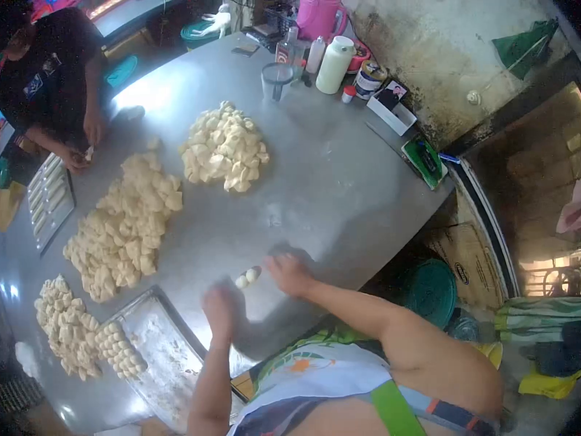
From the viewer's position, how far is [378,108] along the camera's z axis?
0.74 metres

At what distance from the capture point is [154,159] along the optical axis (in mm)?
592

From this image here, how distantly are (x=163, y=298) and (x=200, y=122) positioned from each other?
54.1cm

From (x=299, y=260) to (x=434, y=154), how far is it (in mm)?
680

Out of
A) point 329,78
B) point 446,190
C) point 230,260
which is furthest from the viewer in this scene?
point 446,190

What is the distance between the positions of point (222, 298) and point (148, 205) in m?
0.34

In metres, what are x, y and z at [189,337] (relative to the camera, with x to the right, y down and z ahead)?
(-0.280, 0.330, 0.506)

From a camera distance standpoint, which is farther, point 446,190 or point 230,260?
point 446,190

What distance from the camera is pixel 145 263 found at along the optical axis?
52.5 cm

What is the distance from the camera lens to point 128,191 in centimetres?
53.6

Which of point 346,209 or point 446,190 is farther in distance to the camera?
point 446,190

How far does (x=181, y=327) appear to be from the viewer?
1.651 ft

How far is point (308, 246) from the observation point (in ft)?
2.07

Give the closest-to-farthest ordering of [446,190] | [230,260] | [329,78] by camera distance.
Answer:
[230,260] < [329,78] < [446,190]

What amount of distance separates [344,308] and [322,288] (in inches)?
2.96

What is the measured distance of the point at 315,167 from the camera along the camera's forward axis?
2.211ft

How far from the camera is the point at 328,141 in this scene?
0.70 m

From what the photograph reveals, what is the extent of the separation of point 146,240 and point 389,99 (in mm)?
968

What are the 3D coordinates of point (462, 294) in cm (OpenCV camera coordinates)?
(95.9, 42.0, 91.8)

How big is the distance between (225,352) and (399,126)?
0.93 metres

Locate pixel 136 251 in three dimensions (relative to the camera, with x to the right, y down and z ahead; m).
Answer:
(-0.432, 0.092, 0.511)

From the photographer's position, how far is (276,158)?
2.156 feet
